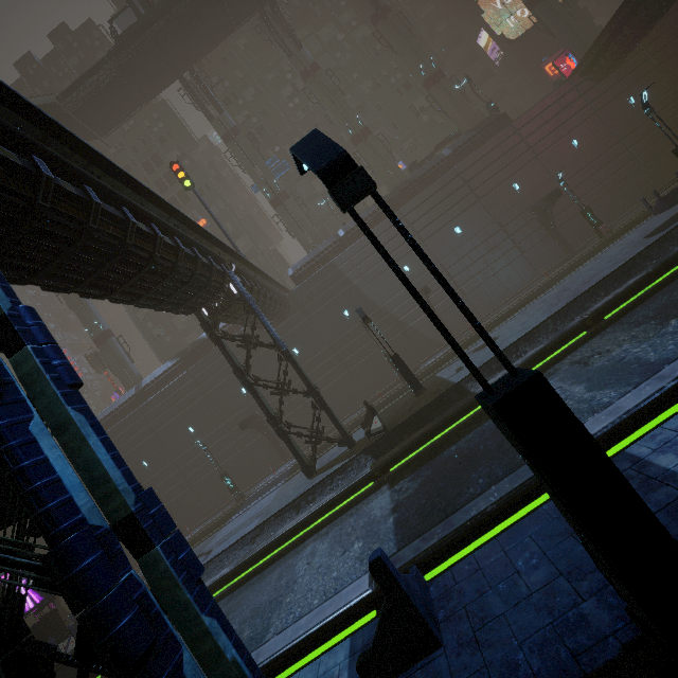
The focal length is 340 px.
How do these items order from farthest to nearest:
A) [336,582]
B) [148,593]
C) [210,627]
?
1. [336,582]
2. [210,627]
3. [148,593]

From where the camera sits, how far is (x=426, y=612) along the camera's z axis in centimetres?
436

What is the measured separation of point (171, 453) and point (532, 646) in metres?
33.9

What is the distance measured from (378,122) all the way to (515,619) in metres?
48.4

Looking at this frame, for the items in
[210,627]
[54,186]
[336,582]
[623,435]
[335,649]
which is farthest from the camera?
[336,582]

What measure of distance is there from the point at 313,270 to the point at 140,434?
2220cm

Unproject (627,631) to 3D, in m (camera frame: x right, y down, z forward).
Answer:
(2.62, 2.66, 3.08)

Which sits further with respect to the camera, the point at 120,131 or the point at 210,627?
the point at 120,131

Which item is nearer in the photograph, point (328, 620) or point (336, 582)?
point (328, 620)

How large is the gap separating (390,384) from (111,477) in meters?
26.4

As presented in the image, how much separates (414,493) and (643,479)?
7.34 metres

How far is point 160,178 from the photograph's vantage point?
42.9 metres

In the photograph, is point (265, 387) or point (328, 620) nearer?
point (328, 620)

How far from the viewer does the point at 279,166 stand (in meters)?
37.0

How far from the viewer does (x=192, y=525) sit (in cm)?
3112

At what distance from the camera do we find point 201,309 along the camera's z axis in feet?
60.2

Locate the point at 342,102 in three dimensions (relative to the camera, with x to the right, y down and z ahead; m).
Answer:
(0.39, -24.64, 35.28)

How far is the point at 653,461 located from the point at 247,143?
41.1 metres

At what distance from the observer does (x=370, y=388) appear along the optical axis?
98.4 ft

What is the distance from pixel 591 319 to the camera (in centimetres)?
1291

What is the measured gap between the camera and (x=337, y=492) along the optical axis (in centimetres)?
1355

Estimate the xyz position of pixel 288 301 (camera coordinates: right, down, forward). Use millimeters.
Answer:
(-4557, -3406, 30703)

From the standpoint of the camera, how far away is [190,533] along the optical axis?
26.1m
